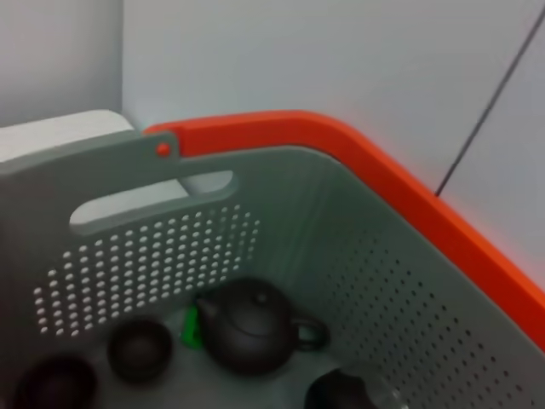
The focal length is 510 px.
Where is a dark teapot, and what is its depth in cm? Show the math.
Location: (250, 325)
Opposite edges: (238, 280), (280, 366)
Size in the image = √((280 - 238)² + (366 - 280)²) = 96 px
Actual size ≈ 7.7 cm
Distance from the camera = focal length · actual size / size in the image = 510 · 7.7 / 96 = 40.9 cm
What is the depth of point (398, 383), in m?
0.388
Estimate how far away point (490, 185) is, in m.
0.299
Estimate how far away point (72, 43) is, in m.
0.562
